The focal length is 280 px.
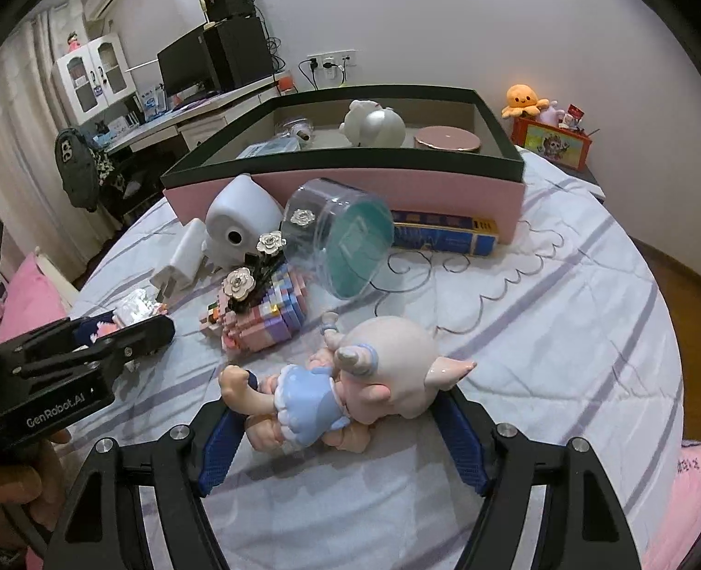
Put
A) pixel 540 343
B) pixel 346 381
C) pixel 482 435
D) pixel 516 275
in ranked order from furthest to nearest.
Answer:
pixel 516 275, pixel 540 343, pixel 346 381, pixel 482 435

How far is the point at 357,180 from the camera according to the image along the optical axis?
166 millimetres

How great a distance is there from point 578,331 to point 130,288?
0.327 metres

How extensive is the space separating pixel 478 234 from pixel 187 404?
0.623 ft

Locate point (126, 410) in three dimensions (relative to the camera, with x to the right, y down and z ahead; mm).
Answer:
(-136, 74, 120)

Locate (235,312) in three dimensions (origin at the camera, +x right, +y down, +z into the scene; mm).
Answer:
(-57, 13, 134)

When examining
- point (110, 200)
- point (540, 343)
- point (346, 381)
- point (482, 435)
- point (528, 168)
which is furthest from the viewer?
point (110, 200)

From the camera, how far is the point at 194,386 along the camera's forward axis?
0.427ft

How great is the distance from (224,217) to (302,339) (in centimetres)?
8.0

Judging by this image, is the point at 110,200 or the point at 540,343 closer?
the point at 540,343

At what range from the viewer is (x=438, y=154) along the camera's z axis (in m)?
0.142

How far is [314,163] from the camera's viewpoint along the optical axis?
0.165 meters

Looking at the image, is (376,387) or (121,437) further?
(121,437)

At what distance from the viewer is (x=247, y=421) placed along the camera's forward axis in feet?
0.291

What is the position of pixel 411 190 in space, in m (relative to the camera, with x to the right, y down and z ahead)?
(0.037, -0.057, 0.162)

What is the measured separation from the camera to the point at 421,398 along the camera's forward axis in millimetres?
87

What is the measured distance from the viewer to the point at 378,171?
158 mm

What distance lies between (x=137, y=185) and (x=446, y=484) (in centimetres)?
198.9

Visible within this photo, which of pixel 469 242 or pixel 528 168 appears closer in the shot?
pixel 469 242

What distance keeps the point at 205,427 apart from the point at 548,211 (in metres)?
0.255

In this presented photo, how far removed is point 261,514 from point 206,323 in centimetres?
10.7

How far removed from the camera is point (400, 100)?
308 millimetres

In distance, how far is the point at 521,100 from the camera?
2.545 feet
